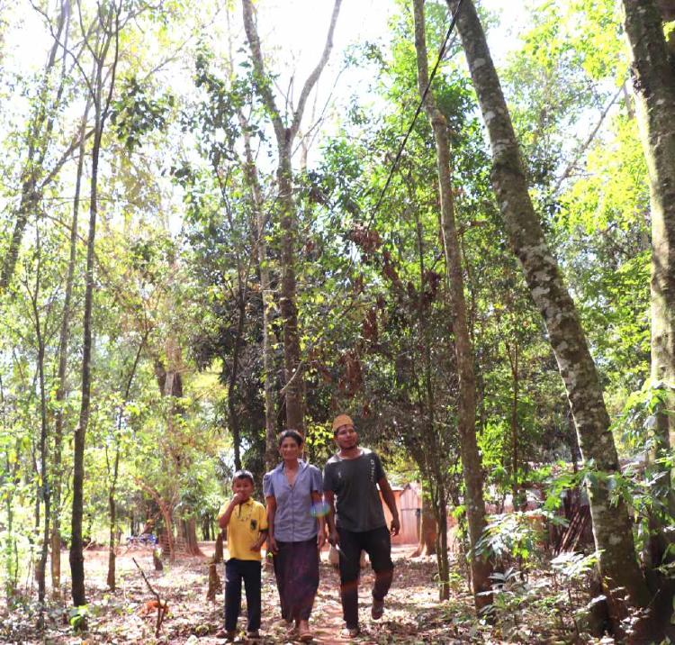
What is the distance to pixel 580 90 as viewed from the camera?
21.0 meters

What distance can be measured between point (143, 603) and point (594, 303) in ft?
35.5

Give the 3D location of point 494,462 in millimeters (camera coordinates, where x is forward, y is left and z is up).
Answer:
(9797, -2246, -2001)

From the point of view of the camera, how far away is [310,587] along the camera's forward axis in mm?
5906

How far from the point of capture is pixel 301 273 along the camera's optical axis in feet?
34.3

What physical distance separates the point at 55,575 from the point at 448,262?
33.7 ft

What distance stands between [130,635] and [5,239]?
5.45 metres

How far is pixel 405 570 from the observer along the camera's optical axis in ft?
56.9

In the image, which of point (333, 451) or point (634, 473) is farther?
point (333, 451)

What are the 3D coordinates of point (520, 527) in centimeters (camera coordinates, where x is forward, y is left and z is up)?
(476, -127, -142)

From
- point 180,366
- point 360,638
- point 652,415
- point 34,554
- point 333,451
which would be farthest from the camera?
point 180,366

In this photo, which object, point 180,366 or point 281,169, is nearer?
point 281,169

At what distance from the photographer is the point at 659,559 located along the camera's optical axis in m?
4.75

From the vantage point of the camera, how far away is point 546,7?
26.4ft

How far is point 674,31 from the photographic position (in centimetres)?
543

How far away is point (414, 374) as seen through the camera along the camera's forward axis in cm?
962

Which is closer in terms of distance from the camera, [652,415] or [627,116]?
[652,415]

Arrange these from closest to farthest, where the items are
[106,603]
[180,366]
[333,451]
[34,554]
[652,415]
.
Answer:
1. [652,415]
2. [34,554]
3. [106,603]
4. [333,451]
5. [180,366]

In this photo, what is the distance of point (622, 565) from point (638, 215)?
9664 mm

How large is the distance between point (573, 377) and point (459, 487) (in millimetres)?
6417

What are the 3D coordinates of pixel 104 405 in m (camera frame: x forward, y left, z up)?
(10.43, 3.54, -1.27)

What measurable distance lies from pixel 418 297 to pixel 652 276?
474cm

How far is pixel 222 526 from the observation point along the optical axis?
5984mm
